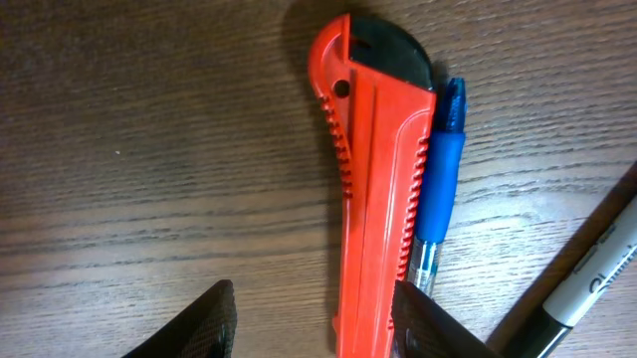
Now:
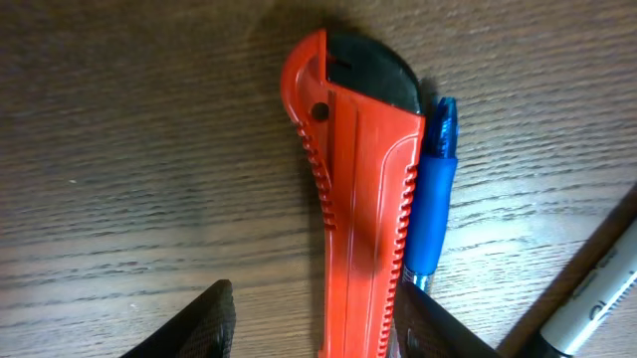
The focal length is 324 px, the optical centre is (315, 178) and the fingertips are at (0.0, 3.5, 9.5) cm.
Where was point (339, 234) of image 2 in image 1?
[356, 202]
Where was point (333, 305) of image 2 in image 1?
[349, 272]
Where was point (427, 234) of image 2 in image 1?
[436, 206]
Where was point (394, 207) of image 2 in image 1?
[407, 177]
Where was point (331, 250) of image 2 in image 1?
[348, 217]
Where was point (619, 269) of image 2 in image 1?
[618, 244]
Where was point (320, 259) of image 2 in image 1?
[337, 229]
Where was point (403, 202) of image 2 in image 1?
[415, 173]
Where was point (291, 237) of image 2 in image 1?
[311, 208]
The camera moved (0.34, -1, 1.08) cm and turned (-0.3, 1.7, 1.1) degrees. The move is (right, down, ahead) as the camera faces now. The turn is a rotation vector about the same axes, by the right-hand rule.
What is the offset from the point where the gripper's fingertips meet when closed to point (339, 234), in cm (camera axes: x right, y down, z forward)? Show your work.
Same point in image 1: (356, 202)
Lens distortion: small
Corrected for the turn = (356, 202) rotated by (0.3, -1.7, -1.1) degrees = (347, 200)
Disparity in y = 200 - 234 = -34 px
Pixels from centre = 200 - 178 = 22 px
Depth = (focal length * move down - pixels from centre * move ahead) / disparity = (324 * (-1) - 22 * 1.08) / (-34) = (-324 - 23.76) / (-34) = -347.76 / (-34) = 10.2 cm
Right of the camera = (x - centre x) * depth / focal length = (339 - 315) * 10.2 / 324 = 0.8 cm
Down from the camera = (y - centre y) * depth / focal length = (234 - 178) * 10.2 / 324 = 1.8 cm
From the fingertips = (right, down, depth) - fingertips = (0.8, 1.8, 10.2) - (0.0, 3.5, 9.5) = (0.8, -1.7, 0.7) cm
Would closing now pinch that exact spot? maybe
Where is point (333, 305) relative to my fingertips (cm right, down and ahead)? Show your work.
Same point in image 1: (349, 272)
Lens distortion: small
Corrected for the turn = (349, 272) rotated by (0.3, -1.7, -1.1) degrees = (341, 269)
Disparity in y = 269 - 305 = -36 px
Pixels from centre = 269 - 178 = 91 px
Depth = (focal length * move down - pixels from centre * move ahead) / disparity = (324 * (-1) - 91 * 1.08) / (-36) = (-324 - 98.28) / (-36) = -422.28 / (-36) = 11.7 cm
Right of the camera = (x - centre x) * depth / focal length = (333 - 315) * 11.7 / 324 = 0.7 cm
Down from the camera = (y - centre y) * depth / focal length = (305 - 178) * 11.7 / 324 = 4.6 cm
From the fingertips = (right, down, depth) - fingertips = (0.7, 4.6, 11.7) - (0.0, 3.5, 9.5) = (0.7, 1.1, 2.2) cm
Would closing now pinch that exact spot? no
